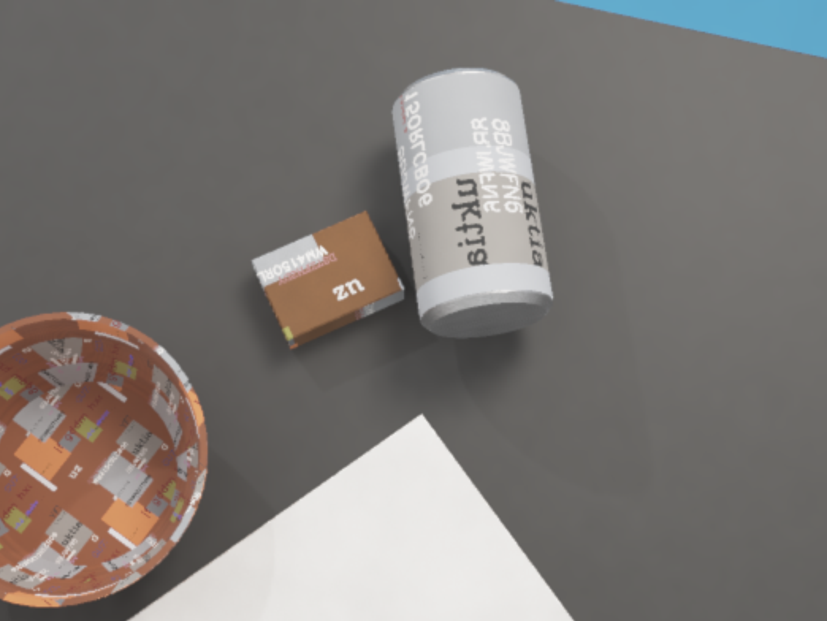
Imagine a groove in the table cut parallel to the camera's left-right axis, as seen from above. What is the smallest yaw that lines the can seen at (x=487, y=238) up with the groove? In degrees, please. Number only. 83
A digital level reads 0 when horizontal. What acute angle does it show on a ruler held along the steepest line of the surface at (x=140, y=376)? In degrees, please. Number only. 63
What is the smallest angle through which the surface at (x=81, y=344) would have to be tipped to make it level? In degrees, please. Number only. 68
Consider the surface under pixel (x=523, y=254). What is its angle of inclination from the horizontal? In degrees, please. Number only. 35
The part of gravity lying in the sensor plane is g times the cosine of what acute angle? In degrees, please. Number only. 73
